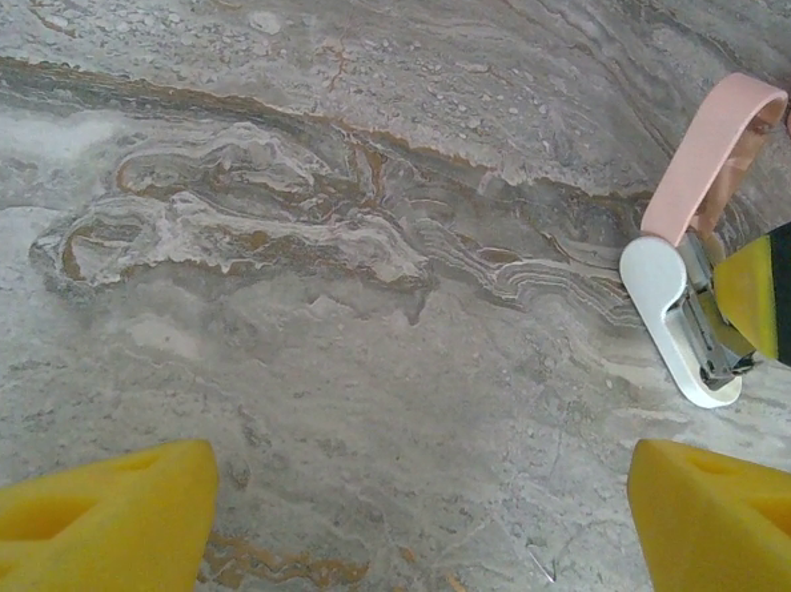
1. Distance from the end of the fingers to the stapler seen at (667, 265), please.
12.7cm.
